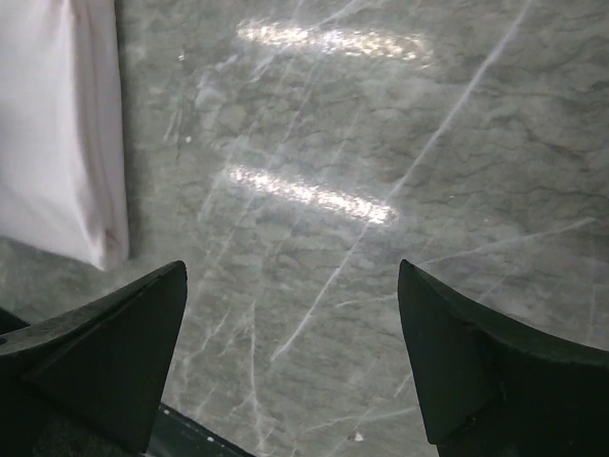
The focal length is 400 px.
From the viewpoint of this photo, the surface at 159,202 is 31.4 centimeters away.
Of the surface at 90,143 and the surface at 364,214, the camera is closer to the surface at 364,214.
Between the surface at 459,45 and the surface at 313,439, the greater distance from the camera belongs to the surface at 313,439.
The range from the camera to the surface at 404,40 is 20.6 centimeters.
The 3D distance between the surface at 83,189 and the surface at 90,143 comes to 3.3 centimeters.
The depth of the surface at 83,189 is 28.8 centimeters.
